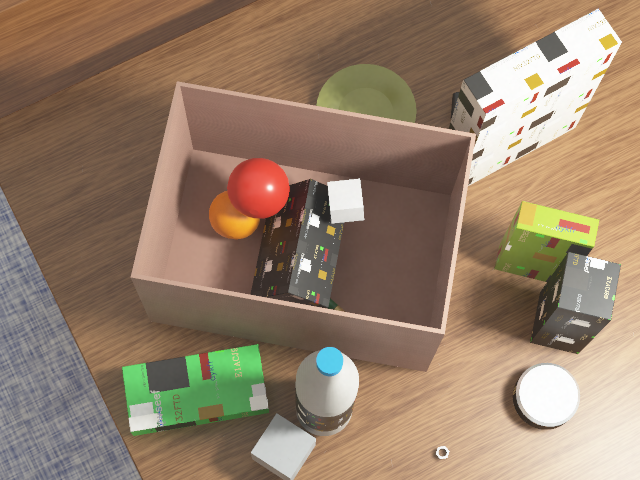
Which would the camera see as farther away: the surface at (65, 343) or the cube at (283, 448)?
Answer: the surface at (65, 343)
Which would the camera see as farther away: the surface at (229, 162) or the box at (575, 303)?
Answer: the surface at (229, 162)
Which would the camera see as farther away: the surface at (538, 147) or the surface at (10, 392)?
Answer: the surface at (10, 392)
please estimate depth for the surface at (196, 127)
Round it.
Answer: roughly 1.7 m
